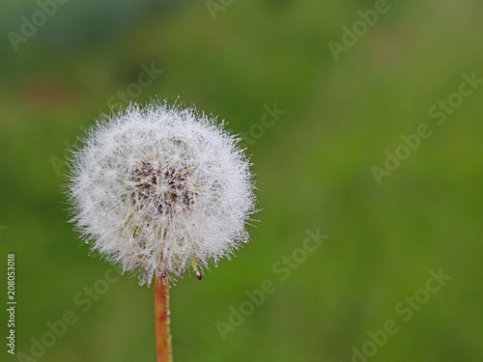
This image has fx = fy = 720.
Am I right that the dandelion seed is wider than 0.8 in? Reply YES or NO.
YES
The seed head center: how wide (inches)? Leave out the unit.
0.6
